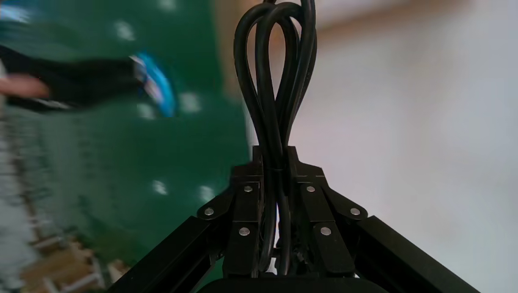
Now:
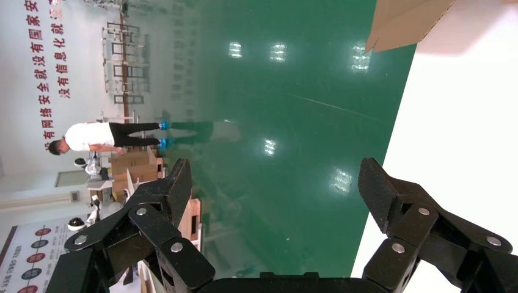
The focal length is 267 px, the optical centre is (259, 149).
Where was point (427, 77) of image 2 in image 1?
hidden
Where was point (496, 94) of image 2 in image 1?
[304, 130]
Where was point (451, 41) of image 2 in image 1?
hidden
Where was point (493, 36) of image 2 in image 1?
hidden
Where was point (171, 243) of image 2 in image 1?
on the gripper
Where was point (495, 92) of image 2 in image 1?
[303, 128]
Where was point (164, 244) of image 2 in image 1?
on the gripper
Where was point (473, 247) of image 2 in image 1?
on the gripper
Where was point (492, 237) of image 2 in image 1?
on the gripper
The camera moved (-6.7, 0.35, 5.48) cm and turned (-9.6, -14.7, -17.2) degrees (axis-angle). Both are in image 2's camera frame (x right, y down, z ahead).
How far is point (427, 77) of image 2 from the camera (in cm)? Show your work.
Same point in image 1: hidden, so can't triangulate
Estimated depth ≈ 28.2 cm
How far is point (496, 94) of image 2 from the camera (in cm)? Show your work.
Same point in image 1: (304, 130)
Lens distortion: small
Corrected for the turn = (304, 130) rotated by (9.6, 14.7, 17.2) degrees = (392, 108)
Shift in x = 392 - 496 = -104 px
Pixels from centre = 392 - 259 = 133 px
Depth = (focal length * move right - pixels from centre * move ahead) / shift = (267 * (-6.7) - 133 * 5.48) / (-104) = (-1788.9 - 728.84) / (-104) = -2517.74 / (-104) = 24.2 cm
